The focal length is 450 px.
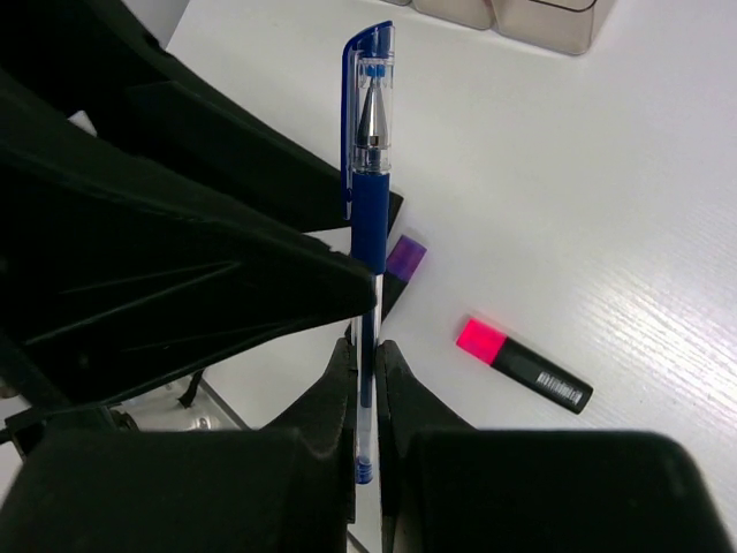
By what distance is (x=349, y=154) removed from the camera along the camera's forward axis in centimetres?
12.0

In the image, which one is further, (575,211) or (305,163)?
(575,211)

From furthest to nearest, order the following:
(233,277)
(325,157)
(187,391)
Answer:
(187,391), (325,157), (233,277)

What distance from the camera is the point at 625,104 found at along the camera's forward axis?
0.335 meters

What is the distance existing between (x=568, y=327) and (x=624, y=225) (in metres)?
0.087

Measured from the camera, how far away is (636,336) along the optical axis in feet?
1.080

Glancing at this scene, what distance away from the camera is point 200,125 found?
132mm

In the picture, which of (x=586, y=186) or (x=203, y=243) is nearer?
(x=203, y=243)

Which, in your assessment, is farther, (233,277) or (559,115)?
(559,115)

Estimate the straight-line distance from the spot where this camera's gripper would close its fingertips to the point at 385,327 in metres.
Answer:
0.255

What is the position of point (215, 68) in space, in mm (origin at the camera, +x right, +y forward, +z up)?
(-173, 483, 230)

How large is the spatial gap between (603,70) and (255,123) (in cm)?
31.4

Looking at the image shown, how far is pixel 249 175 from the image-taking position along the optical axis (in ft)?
0.466

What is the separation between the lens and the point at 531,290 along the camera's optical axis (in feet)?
1.173

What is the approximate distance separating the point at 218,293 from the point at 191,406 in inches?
16.08

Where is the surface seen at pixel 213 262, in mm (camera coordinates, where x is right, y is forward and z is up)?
(-37, 102, 5)

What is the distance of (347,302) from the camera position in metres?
0.117

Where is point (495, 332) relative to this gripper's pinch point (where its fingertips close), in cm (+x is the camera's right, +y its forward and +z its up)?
(9.7, 21.1, -1.8)

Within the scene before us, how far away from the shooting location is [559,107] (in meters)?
0.353

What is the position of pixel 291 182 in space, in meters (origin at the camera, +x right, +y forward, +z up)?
(-0.027, 0.144, 0.032)

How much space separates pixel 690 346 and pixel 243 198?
0.322 m

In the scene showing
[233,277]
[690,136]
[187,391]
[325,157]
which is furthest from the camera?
[187,391]

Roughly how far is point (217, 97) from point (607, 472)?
13.8cm

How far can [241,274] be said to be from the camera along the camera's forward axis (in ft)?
0.347

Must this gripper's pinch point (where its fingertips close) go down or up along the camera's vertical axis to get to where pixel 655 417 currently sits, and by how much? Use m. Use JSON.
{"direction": "down", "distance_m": 0.076}

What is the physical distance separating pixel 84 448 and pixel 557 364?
358 millimetres

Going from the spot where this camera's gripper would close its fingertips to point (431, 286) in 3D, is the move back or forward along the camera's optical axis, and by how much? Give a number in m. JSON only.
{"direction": "forward", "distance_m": 0.240}
